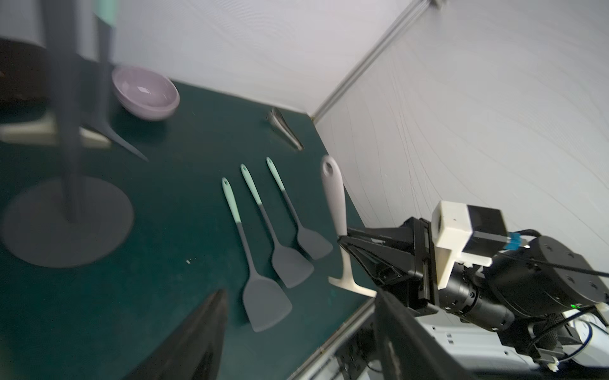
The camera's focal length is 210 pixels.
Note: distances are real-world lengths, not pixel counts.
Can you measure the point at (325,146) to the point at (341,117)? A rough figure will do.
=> Looks like 14 centimeters.
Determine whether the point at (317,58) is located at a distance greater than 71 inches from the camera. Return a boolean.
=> false
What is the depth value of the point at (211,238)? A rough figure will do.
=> It's about 44 centimeters away.
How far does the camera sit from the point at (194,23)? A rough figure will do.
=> Approximately 50 centimeters.
